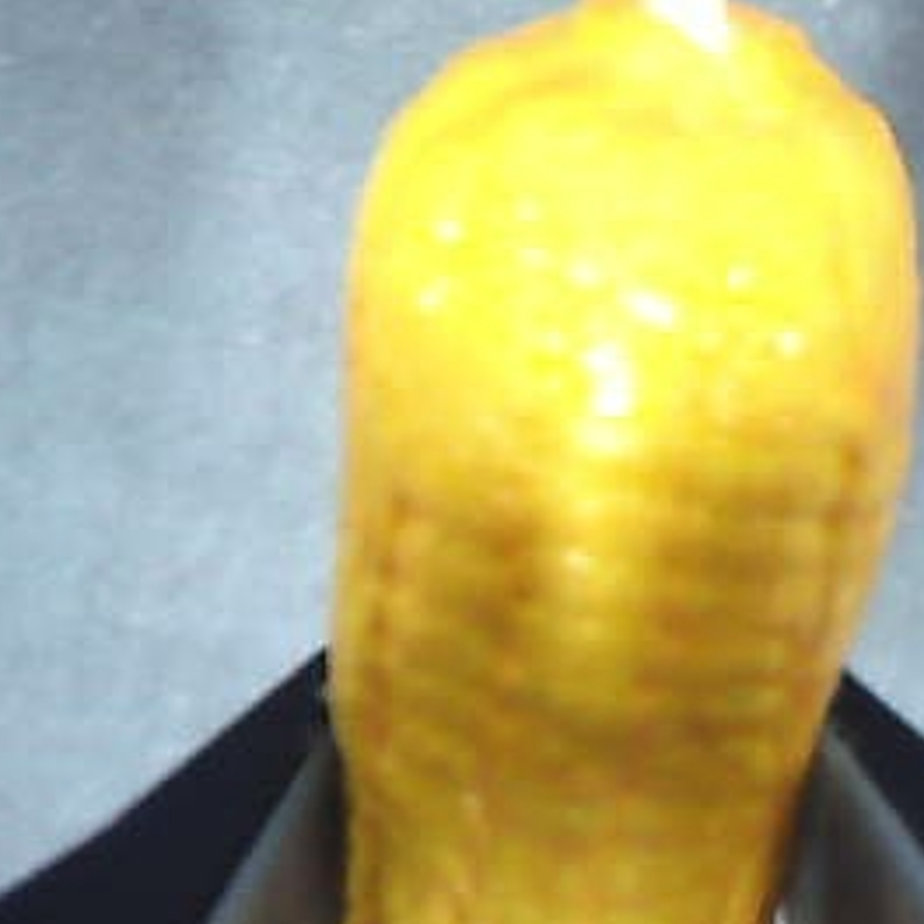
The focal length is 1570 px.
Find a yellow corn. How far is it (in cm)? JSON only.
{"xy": [635, 267], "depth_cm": 9.6}
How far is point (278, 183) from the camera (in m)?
0.285
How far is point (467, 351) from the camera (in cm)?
9.8
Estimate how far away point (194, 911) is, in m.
0.092
